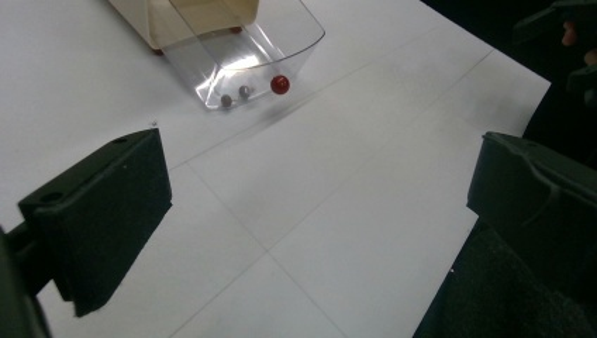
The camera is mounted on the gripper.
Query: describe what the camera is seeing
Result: A wrist-camera view between two dark gripper fingers of a white tiled or panelled surface, with a clear plastic bin near the top that has a red ball and two small greyish balls at it.
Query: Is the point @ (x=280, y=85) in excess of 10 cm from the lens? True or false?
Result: true
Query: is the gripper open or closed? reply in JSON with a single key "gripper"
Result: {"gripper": "open"}
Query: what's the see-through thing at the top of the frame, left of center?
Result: a clear plastic bin or tray
